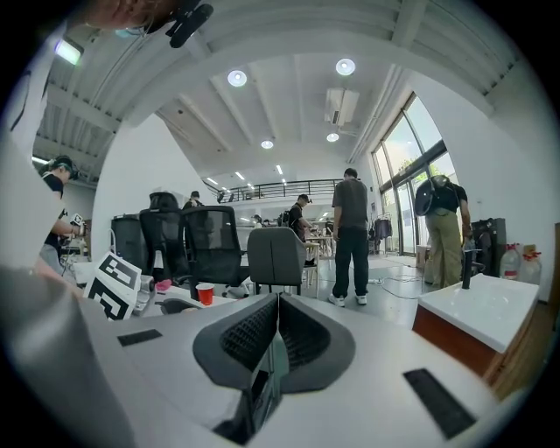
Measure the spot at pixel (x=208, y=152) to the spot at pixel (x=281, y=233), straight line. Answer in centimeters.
Just about 831 centimeters.
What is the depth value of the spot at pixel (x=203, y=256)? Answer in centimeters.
103 centimeters or so.
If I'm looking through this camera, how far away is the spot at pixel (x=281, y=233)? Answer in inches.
Estimated at 34 inches.
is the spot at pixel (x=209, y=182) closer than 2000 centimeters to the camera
yes
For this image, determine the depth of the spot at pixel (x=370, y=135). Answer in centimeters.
I'd say 406 centimeters.
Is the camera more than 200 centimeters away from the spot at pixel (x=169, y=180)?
yes
